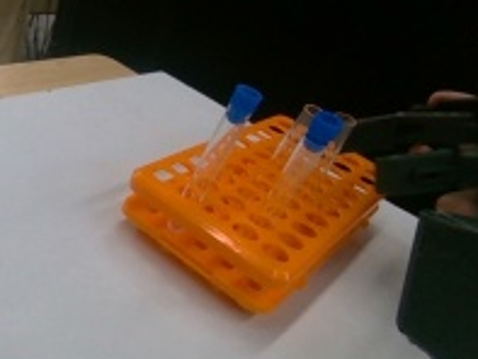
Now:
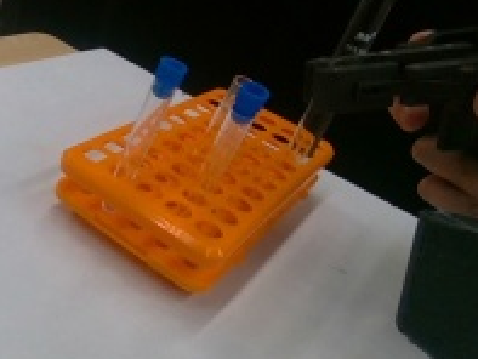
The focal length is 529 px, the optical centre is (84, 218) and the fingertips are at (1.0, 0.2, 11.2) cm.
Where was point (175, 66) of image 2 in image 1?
[251, 94]
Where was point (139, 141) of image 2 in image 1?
[207, 165]
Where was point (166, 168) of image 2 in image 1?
[231, 191]
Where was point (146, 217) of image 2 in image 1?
[213, 236]
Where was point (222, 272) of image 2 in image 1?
[285, 295]
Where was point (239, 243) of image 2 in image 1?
[304, 267]
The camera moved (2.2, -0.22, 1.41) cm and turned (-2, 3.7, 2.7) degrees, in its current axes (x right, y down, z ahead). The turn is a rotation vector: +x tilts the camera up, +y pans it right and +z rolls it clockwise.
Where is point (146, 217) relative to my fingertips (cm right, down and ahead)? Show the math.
In image 1: (213, 236)
Lens distortion: small
With the camera's turn undone = (213, 236) rotated by (2, -3.7, -2.7) degrees = (178, 212)
Disparity in x = 178 - 146 = 32 px
Pixels from centre = 178 - 84 = 94 px
Depth = (focal length × move right - pixels from centre × move ahead) / disparity = (529 × 2.2 - 94 × 1.41) / 32 = (1163.8 - 132.54) / 32 = 1031.26 / 32 = 32.2 cm
Right of the camera = (x - centre x) × depth / focal length = (146 - 84) × 32.2 / 529 = 3.8 cm
Down from the camera = (y - centre y) × depth / focal length = (217 - 218) × 32.2 / 529 = -0.1 cm
Offset = (right, down, depth) - fingertips = (3.8, -0.1, 32.2) - (1.0, 0.2, 11.2) = (2.8, -0.3, 21.0) cm
Between the fingers? no
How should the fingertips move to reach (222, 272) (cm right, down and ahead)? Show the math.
In image 1: (285, 295)
Lens distortion: small
With the camera's turn undone = (285, 295) rotated by (2, -3.7, -2.7) degrees = (249, 266)
Disparity in x = 249 - 222 = 27 px
Pixels from centre = 249 - 84 = 165 px
Depth = (focal length × move right - pixels from centre × move ahead) / disparity = (529 × 2.2 - 165 × 1.41) / 27 = (1163.8 - 232.65) / 27 = 931.15 / 27 = 34.5 cm
Right of the camera = (x - centre x) × depth / focal length = (222 - 84) × 34.5 / 529 = 9.0 cm
Down from the camera = (y - centre y) × depth / focal length = (272 - 218) × 34.5 / 529 = 3.5 cm
Offset = (right, down, depth) - fingertips = (9.0, 3.5, 34.5) - (1.0, 0.2, 11.2) = (8.0, 3.3, 23.3) cm
Between the fingers? no
